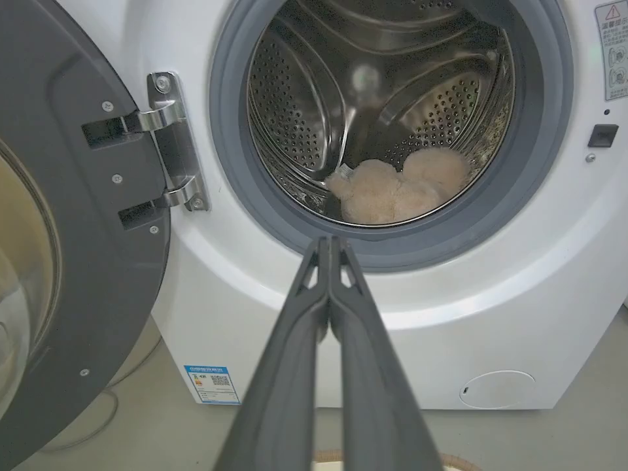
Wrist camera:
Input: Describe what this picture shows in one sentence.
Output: A gripper points toward an open white front-loading washing machine with a fluffy, light peach-coloured item inside its metal drum.
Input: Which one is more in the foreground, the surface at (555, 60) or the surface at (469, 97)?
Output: the surface at (555, 60)
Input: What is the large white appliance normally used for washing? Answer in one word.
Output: Clothes
